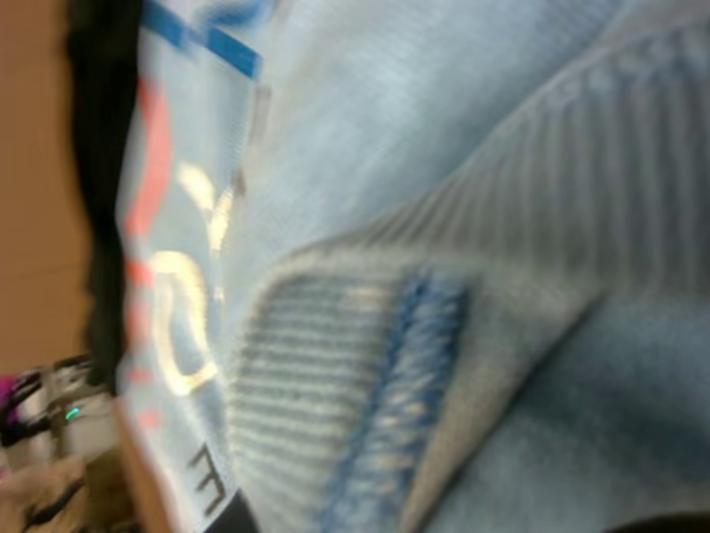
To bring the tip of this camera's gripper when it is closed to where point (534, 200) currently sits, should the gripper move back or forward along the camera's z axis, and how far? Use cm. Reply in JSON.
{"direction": "back", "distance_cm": 1.9}

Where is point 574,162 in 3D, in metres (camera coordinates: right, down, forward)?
(0.033, -0.016, 0.073)

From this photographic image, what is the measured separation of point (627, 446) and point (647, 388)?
0.40 inches

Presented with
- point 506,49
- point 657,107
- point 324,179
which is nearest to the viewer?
point 657,107

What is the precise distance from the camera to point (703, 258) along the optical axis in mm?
66

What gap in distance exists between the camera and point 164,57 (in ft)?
0.751

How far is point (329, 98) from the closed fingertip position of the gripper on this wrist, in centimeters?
8.7

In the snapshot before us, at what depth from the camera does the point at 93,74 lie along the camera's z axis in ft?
1.028

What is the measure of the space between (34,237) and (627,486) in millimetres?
757

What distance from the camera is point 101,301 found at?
0.436 m

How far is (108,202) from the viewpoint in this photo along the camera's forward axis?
14.26 inches

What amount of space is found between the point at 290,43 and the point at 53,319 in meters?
0.720

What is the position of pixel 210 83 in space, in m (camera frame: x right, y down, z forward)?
(-0.059, -0.074, 0.192)

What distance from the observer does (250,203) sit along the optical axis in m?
0.174

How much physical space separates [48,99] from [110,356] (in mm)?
360

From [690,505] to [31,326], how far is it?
0.811 m

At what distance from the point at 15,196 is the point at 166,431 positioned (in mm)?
478

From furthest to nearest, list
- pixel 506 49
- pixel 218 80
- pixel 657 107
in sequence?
pixel 218 80
pixel 506 49
pixel 657 107

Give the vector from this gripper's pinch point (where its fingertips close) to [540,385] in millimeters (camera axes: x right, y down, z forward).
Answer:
(34, -14, -13)

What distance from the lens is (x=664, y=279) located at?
69 millimetres

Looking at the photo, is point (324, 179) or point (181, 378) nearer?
point (324, 179)

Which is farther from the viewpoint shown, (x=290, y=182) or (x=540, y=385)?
(x=290, y=182)

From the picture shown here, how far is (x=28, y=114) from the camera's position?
1.953ft

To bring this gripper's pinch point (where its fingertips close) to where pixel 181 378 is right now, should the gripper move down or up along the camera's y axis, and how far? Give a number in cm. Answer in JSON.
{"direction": "down", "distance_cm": 3.7}

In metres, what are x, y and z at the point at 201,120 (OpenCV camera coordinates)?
(-0.066, -0.063, 0.205)

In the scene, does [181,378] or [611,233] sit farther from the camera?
[181,378]

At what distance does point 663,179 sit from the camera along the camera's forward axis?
0.220 feet
